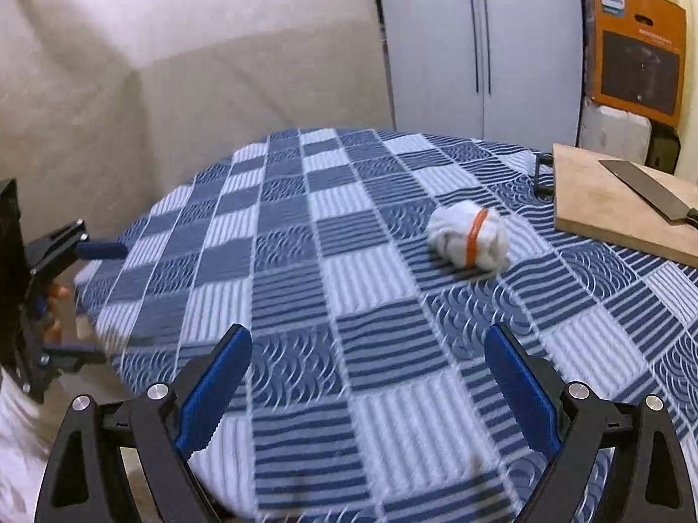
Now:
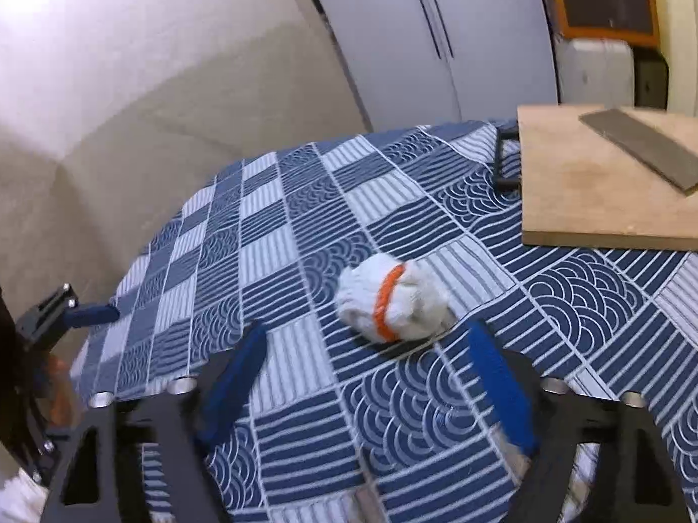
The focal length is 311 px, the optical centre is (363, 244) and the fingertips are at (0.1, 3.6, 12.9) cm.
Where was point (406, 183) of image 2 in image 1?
[464, 174]
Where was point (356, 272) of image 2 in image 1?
[451, 208]
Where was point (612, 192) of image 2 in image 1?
[618, 210]
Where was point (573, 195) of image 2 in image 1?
[591, 205]
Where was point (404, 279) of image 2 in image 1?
[490, 217]
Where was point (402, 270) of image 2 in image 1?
[487, 212]
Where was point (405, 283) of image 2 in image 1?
[491, 219]
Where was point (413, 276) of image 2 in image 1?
[495, 218]
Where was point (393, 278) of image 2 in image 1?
[482, 215]
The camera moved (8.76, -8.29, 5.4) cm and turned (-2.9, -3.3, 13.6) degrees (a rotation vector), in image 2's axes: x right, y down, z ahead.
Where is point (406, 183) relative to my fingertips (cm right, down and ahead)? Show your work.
In image 1: (464, 174)
Lens distortion: too large to triangulate
Depth ≈ 34.4 cm
Right of the camera ≈ 4.9 cm
Down from the camera ≈ -6.8 cm
From the fingertips = (right, down, depth) − fingertips = (4.9, -6.8, 34.4) − (0.1, 3.6, 12.9) = (4.8, -10.4, 21.5) cm
Would the fingertips close on that exact spot? no
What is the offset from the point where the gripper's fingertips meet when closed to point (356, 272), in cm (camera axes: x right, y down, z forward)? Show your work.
In image 1: (451, 208)
Lens distortion: small
Corrected for the turn = (451, 208) rotated by (2.9, 3.3, -13.6) degrees = (458, 169)
Parallax in y = 169 − 272 = -103 px
Pixels from centre = 169 − 244 = -75 px
Depth = (focal length × move down − pixels from centre × move ahead) ÷ parallax = (311 × (-8.29) − (-75) × 5.4) ÷ (-103) = (-2578.19 − (-405)) ÷ (-103) = -2173.19 ÷ (-103) = 21.1 cm
Right of the camera = (x − centre x) × depth ÷ focal length = (356 − 363) × 21.1 ÷ 311 = -0.5 cm
Down from the camera = (y − centre y) × depth ÷ focal length = (272 − 244) × 21.1 ÷ 311 = 1.9 cm
From the fingertips = (right, down, depth) − fingertips = (-0.5, 1.9, 21.1) − (0.1, 3.6, 12.9) = (-0.6, -1.7, 8.2) cm
Would the fingertips close on that exact spot? no
